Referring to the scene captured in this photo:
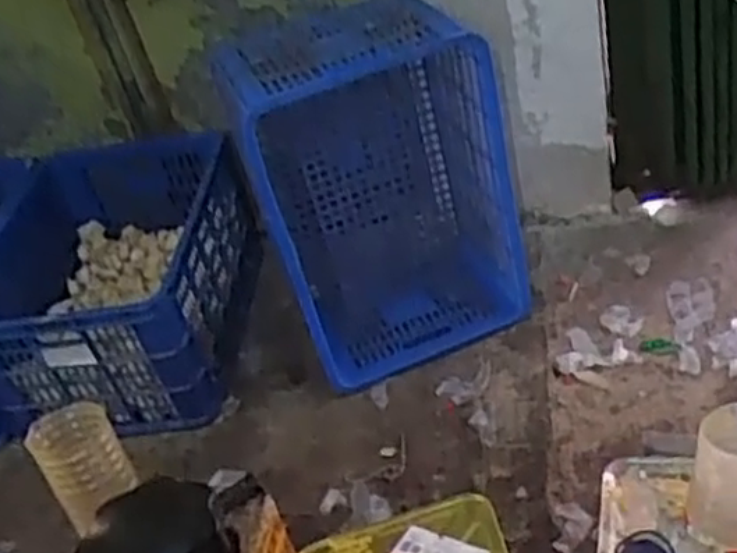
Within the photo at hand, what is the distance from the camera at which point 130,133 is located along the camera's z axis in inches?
82.61

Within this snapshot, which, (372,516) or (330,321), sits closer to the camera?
(372,516)

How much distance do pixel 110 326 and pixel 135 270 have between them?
510 millimetres

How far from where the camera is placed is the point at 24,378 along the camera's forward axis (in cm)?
180.3

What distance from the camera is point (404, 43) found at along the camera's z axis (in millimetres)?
1578

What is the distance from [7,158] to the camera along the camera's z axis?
2165 mm

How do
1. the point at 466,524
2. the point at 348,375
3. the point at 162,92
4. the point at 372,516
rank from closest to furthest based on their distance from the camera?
the point at 466,524 → the point at 372,516 → the point at 348,375 → the point at 162,92

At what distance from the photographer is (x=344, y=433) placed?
176.5 centimetres

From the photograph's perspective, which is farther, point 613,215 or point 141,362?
point 613,215

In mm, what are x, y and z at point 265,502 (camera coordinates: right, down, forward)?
(-126, 278, 1186)

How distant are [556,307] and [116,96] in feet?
3.224

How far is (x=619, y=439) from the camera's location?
159.8 cm

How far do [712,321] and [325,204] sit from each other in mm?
803

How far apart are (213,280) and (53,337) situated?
0.322 m

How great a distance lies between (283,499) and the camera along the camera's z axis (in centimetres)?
165.0

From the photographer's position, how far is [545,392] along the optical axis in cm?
171.7

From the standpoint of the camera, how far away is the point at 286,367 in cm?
192.7

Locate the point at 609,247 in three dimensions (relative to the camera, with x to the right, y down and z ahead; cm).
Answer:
(53.1, -6.6, 206.9)

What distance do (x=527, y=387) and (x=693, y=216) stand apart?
709 millimetres

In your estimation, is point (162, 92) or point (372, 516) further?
point (162, 92)

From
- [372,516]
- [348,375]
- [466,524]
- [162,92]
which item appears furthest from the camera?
[162,92]

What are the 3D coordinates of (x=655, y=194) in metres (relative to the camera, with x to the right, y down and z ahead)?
(0.660, -0.191, 2.155)

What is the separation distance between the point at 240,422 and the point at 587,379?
64.1 centimetres
